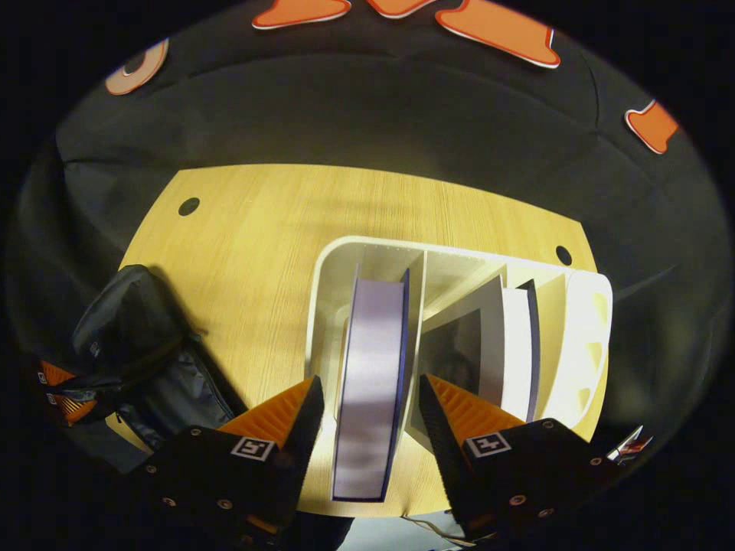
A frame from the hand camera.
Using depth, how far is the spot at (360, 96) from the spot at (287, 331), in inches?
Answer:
16.4 inches
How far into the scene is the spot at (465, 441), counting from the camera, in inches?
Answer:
2.5 inches
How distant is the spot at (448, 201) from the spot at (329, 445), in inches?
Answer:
20.6 inches
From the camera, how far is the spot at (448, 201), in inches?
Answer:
17.9 inches
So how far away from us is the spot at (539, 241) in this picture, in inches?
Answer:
17.0 inches
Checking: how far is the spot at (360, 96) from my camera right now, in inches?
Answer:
10.8 inches
